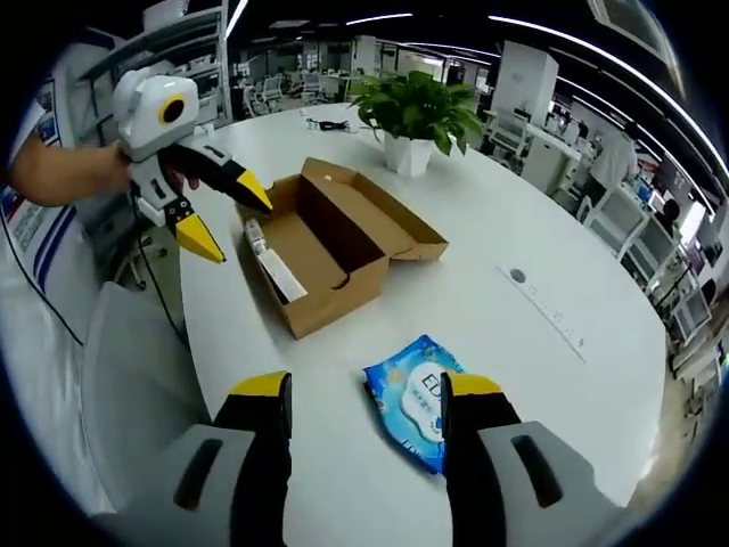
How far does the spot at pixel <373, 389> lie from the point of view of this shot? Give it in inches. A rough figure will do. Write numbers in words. Ten inches.
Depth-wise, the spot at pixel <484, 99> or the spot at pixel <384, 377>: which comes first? The spot at pixel <384, 377>.
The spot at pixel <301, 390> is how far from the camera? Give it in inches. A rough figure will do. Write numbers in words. Eleven inches.
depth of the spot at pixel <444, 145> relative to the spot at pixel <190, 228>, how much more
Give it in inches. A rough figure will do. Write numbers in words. Seventeen inches.
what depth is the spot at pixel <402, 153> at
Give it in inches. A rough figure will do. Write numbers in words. Twenty-four inches.
